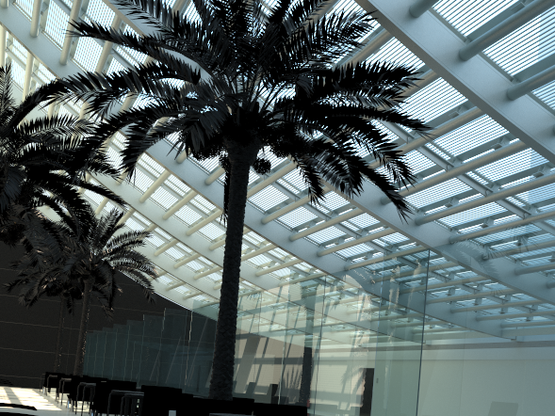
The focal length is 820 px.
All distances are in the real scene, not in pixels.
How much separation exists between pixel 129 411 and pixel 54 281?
1985 cm

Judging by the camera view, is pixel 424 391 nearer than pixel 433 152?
Yes

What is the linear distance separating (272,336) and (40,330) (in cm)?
2897

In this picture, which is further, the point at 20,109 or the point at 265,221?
the point at 265,221

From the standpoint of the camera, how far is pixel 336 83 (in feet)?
35.4

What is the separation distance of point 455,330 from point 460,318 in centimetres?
13

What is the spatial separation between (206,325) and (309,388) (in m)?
5.78

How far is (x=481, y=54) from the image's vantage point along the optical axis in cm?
1258

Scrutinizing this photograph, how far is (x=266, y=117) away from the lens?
10.9 metres

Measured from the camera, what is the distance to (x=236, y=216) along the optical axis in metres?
11.3

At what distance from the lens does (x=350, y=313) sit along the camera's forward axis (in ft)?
33.0

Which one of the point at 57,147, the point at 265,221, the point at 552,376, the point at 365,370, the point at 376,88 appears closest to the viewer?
the point at 552,376

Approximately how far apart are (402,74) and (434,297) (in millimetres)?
4300

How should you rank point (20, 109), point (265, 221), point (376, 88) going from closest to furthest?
point (376, 88)
point (20, 109)
point (265, 221)

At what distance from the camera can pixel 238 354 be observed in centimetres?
1337

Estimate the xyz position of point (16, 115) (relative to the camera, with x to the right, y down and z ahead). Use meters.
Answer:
(-4.66, -1.61, 15.60)

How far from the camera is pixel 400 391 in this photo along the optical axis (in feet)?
26.3

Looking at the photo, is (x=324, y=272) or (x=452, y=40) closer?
(x=452, y=40)

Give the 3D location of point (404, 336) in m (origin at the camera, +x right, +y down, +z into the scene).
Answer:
(1.28, 1.29, 8.14)

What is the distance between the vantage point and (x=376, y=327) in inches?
366

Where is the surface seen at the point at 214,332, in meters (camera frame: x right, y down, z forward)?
(-1.25, 2.47, 16.20)

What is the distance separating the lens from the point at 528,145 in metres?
12.7

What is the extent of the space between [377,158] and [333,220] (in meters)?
4.45
